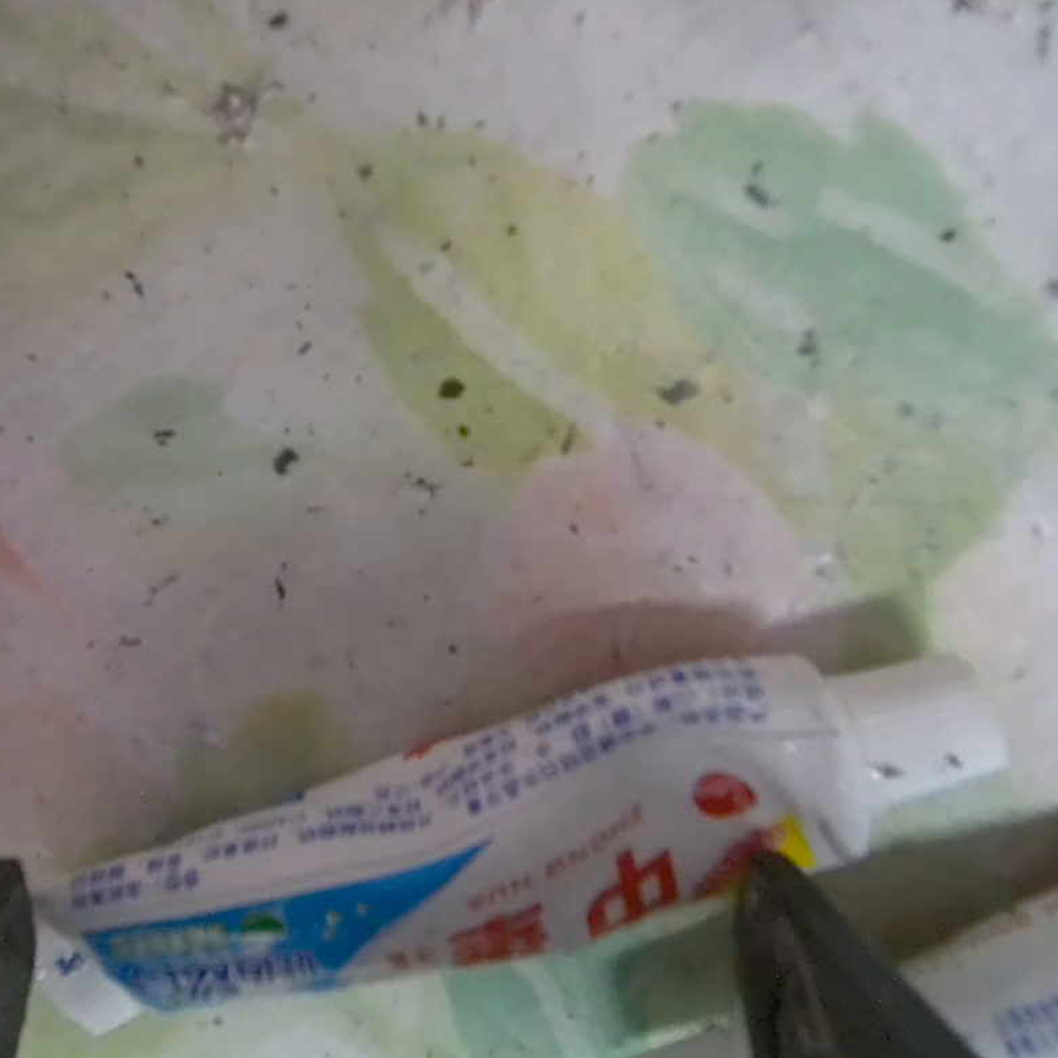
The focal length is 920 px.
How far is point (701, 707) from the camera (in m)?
0.092
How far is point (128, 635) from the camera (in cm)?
10.3
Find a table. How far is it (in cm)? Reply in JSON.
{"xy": [392, 169], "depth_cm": 8.9}
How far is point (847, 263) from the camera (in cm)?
8.8
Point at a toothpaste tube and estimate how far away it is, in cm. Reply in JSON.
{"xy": [460, 847], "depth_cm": 9.3}
